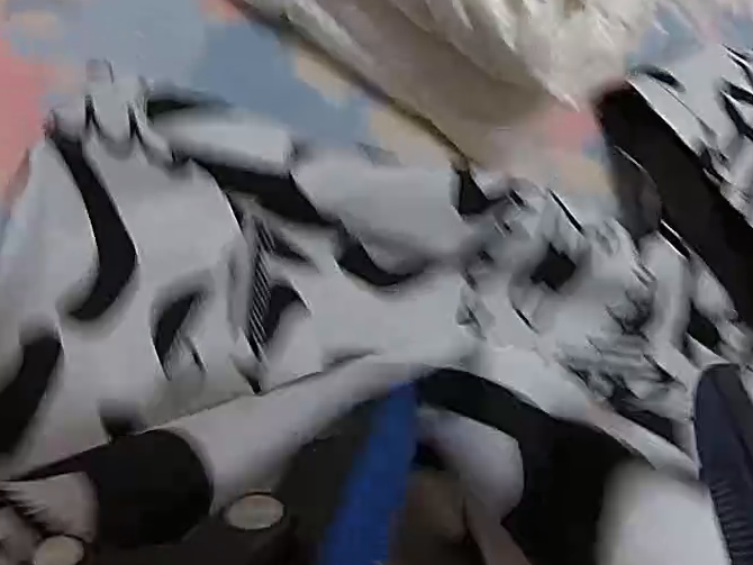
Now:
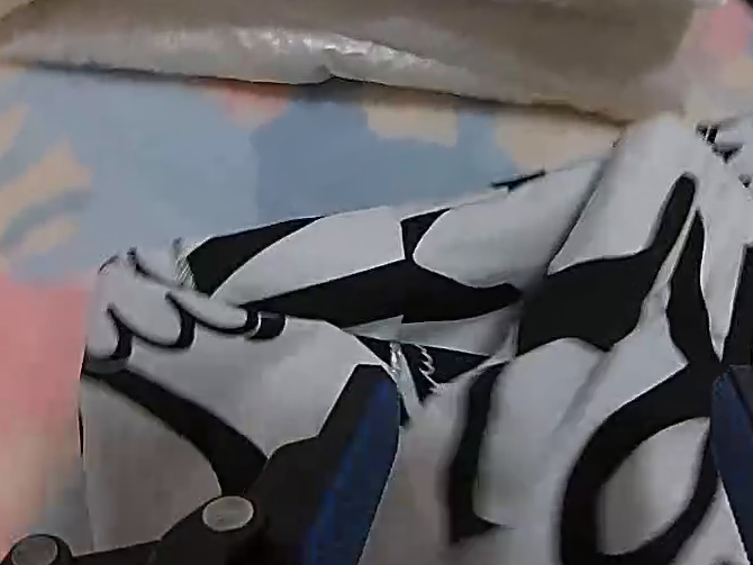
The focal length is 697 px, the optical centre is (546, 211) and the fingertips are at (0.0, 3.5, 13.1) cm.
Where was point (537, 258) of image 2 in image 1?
[366, 210]
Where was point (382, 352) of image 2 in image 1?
[242, 219]
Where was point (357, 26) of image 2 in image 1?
out of view
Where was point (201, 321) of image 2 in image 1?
[142, 142]
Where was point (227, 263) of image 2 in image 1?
[165, 109]
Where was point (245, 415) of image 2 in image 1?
[137, 222]
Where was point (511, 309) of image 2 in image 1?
[333, 235]
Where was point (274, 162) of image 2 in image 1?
[215, 54]
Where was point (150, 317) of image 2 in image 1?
[112, 119]
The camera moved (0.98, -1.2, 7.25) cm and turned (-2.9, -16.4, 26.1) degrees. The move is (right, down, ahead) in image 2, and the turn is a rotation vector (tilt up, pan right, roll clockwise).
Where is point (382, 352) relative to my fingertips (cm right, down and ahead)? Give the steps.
Same point in image 1: (242, 219)
Lens distortion: too large to triangulate
Depth: about 17.0 cm
Right of the camera = (x - centre x) * depth / focal length = (382 - 546) * 17.0 / 697 = -4.0 cm
Down from the camera = (y - centre y) * depth / focal length = (352 - 211) * 17.0 / 697 = 3.4 cm
From the fingertips = (right, down, depth) - fingertips = (-4.0, 3.4, 17.0) - (0.0, 3.5, 13.1) = (-4.0, -0.1, 3.9) cm
Between the fingers? no
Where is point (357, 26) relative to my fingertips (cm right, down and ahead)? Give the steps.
Same point in image 1: out of view, so can't triangulate
Depth: about 19.0 cm
Right of the camera: about -5.4 cm
Down from the camera: about -5.3 cm
From the fingertips = (right, down, depth) - fingertips = (-5.4, -5.3, 19.0) - (0.0, 3.5, 13.1) = (-5.4, -8.8, 5.9) cm
Between the fingers? no
